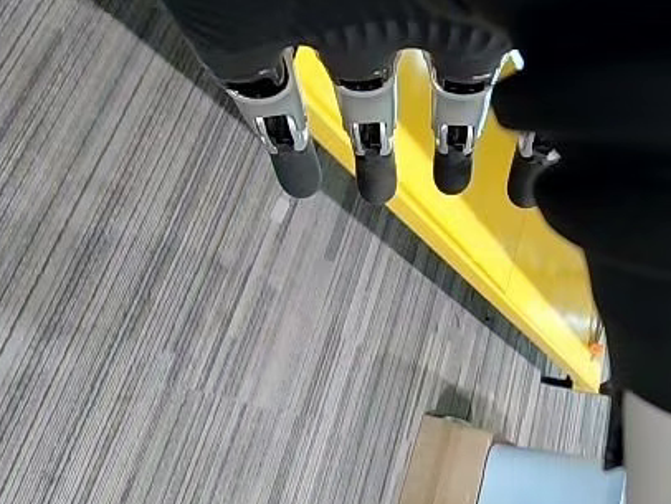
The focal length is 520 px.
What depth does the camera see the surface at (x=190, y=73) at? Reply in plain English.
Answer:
The camera is separated from the surface at (x=190, y=73) by 0.596 m.
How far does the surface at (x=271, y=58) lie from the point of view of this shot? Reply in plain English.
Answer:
Relative to the camera, the surface at (x=271, y=58) sits at a depth of 0.105 m.
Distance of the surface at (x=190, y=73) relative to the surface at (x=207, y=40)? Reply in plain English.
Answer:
The estimated distance from the surface at (x=190, y=73) to the surface at (x=207, y=40) is 0.539 m.
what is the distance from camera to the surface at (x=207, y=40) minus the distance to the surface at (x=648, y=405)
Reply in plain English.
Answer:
The difference in camera distance, the surface at (x=207, y=40) minus the surface at (x=648, y=405), is 0.034 m.
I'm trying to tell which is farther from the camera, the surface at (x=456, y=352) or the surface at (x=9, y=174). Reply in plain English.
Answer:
When the surface at (x=456, y=352) and the surface at (x=9, y=174) are compared by camera distance, the farther is the surface at (x=456, y=352).
